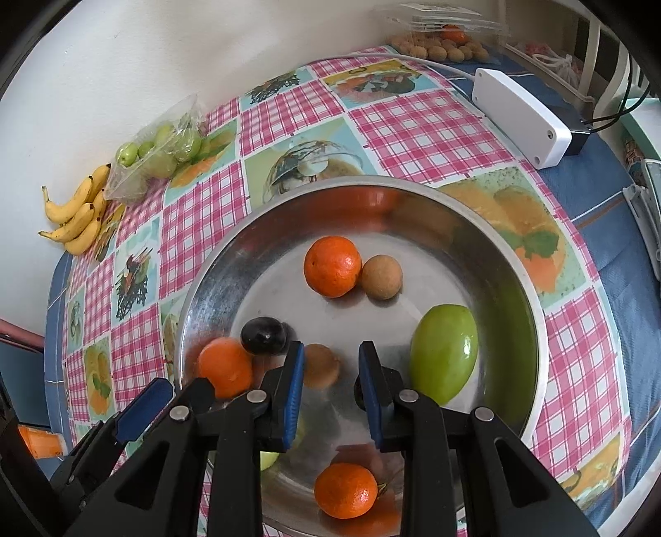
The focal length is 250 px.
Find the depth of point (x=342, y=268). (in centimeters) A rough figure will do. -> 14cm
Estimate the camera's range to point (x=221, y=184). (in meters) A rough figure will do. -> 0.24m
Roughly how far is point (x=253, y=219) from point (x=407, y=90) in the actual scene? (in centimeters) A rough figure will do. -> 23cm
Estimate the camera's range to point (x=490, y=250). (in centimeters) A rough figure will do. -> 12cm
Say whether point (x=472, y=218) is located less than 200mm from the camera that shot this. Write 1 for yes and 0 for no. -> 1
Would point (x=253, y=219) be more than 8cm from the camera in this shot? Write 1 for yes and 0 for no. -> 1
